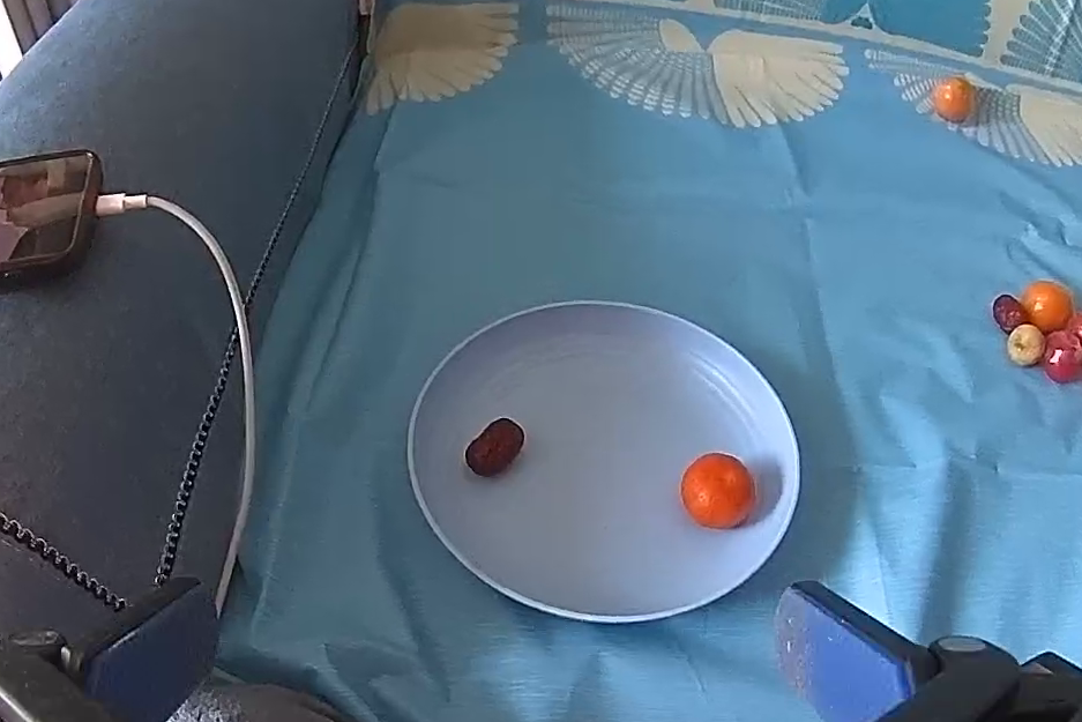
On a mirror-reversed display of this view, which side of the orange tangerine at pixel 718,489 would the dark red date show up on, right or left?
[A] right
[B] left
A
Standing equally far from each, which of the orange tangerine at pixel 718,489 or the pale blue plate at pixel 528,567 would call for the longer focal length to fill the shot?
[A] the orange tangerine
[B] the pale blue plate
A
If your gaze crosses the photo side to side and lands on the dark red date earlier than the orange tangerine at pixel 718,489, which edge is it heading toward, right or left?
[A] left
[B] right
B
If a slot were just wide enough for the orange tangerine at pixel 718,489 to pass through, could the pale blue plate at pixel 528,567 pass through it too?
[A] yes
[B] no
B
